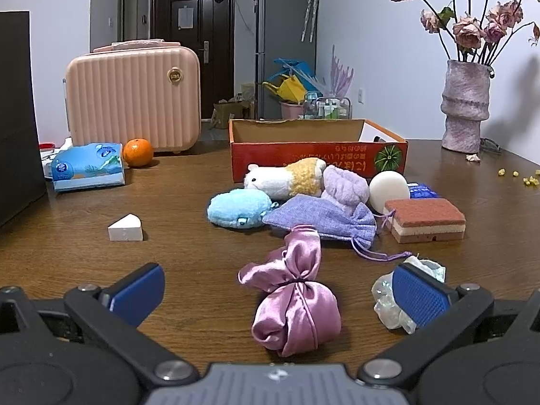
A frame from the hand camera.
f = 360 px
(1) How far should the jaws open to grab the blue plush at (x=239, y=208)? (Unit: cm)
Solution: 8.7cm
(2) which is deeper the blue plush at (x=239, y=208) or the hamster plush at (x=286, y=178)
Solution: the hamster plush
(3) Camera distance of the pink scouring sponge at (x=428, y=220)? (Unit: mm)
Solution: 426mm
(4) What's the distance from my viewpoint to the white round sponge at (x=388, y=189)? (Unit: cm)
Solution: 49.8cm
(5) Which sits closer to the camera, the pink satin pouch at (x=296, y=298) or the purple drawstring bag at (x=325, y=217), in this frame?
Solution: the pink satin pouch
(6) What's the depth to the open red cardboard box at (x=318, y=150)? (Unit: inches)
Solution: 24.5in
